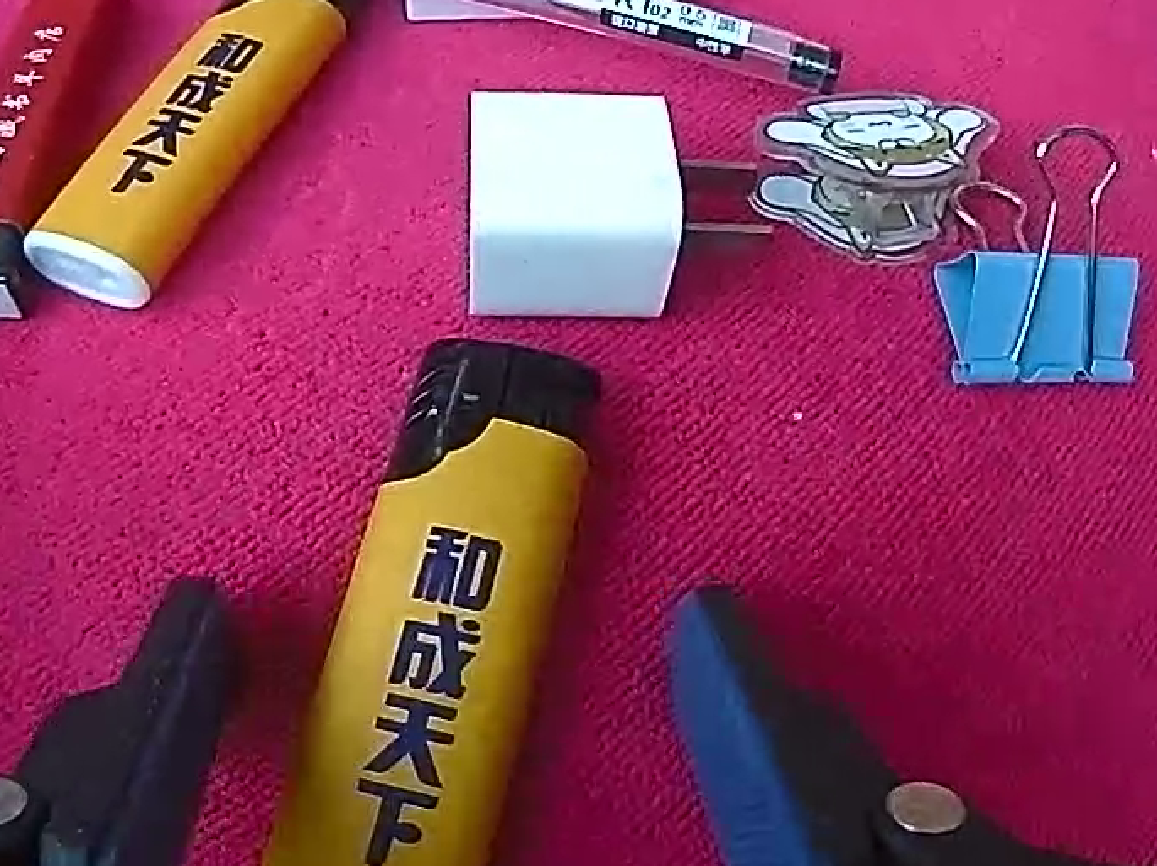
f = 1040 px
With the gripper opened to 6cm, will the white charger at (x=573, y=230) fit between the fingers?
Yes
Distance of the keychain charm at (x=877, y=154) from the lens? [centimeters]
15.0cm
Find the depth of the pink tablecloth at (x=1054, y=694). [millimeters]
117mm
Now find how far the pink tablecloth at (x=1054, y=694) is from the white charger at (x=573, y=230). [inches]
3.6in
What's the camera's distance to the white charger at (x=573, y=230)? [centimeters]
13.3cm
